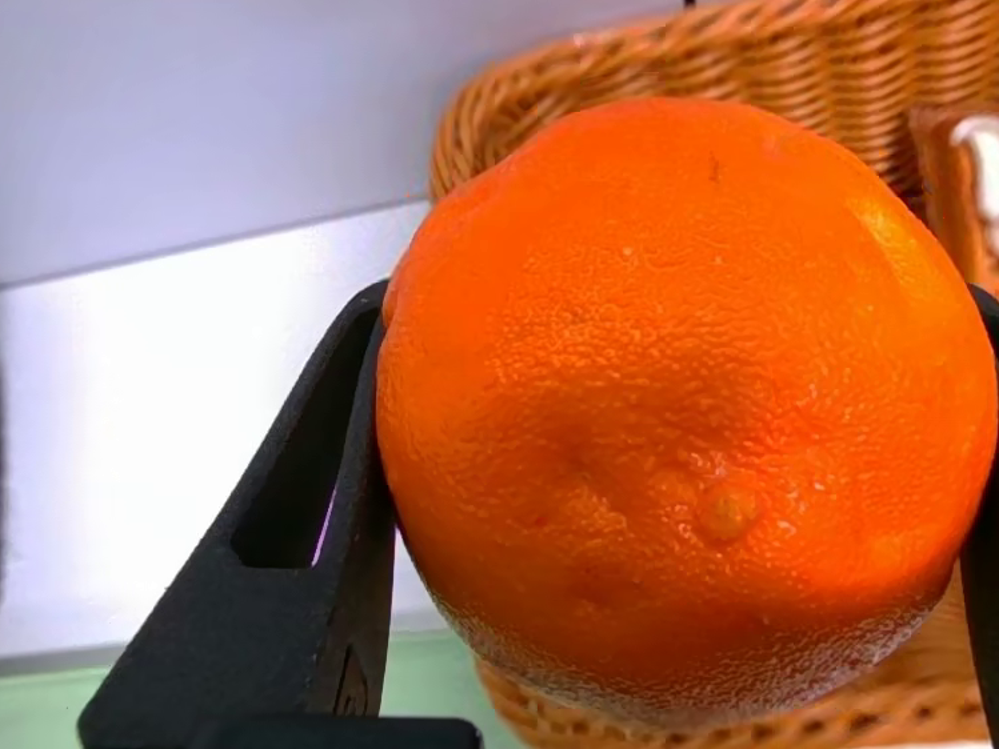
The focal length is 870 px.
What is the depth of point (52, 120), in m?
0.271
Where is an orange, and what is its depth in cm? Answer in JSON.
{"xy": [690, 360], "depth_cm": 7.6}
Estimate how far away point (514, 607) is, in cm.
8.1
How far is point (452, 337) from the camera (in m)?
0.083
